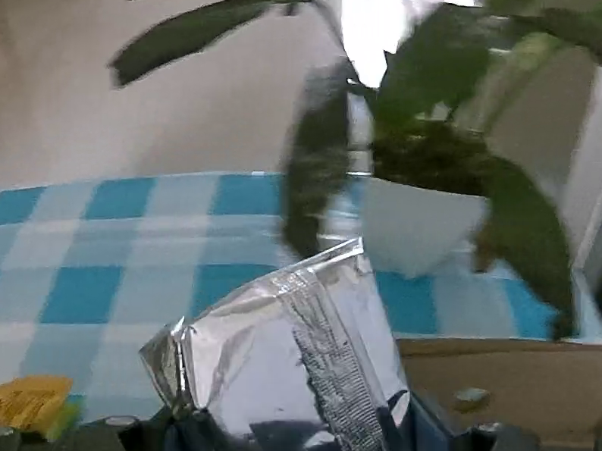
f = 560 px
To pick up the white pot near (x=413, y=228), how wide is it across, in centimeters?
7.3 cm
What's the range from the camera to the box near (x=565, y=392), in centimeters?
27.6 cm
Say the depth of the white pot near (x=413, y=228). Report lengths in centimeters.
36.2 cm
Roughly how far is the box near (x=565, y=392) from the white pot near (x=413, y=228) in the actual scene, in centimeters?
14.4 cm
